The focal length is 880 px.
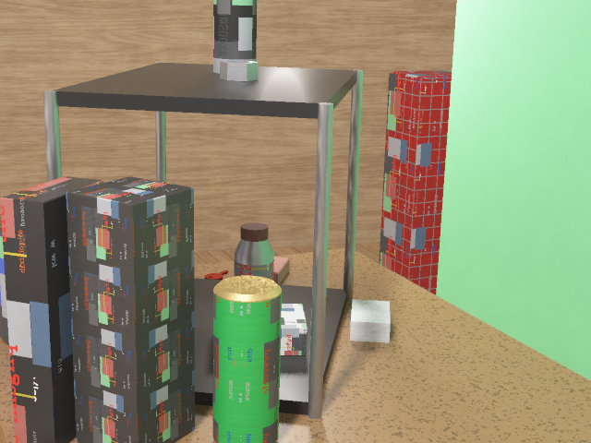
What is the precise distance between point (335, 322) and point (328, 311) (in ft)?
0.110

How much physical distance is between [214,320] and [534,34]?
646 millimetres

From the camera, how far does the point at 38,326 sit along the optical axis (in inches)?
26.13

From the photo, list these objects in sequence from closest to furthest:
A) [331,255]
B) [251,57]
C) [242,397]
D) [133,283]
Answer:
1. [133,283]
2. [242,397]
3. [251,57]
4. [331,255]

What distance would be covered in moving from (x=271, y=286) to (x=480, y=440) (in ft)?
0.723

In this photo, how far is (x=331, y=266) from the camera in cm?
117.3

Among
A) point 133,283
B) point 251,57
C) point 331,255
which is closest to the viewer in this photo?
point 133,283

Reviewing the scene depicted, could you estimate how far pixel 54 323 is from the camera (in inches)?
26.23

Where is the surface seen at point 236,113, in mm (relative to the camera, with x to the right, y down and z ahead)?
(-47, -86, 706)

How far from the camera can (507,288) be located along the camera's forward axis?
1207mm

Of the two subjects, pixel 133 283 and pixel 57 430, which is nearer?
pixel 133 283

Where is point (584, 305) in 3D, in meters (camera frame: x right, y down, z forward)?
(0.352, 0.103, 1.077)

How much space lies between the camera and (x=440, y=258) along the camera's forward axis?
1.344 meters

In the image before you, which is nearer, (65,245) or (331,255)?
(65,245)

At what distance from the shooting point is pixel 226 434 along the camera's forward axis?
2.269 ft

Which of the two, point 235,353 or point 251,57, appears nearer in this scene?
point 235,353

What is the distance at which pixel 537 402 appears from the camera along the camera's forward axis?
798mm

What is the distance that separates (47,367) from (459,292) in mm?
770

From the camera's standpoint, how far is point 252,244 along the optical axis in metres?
0.949

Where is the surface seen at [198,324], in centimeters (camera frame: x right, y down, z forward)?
(-10.2, 10.8, 92.7)

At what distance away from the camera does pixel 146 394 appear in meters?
0.669

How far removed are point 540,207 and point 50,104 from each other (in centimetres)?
66.2

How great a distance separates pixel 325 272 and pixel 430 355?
22.4cm
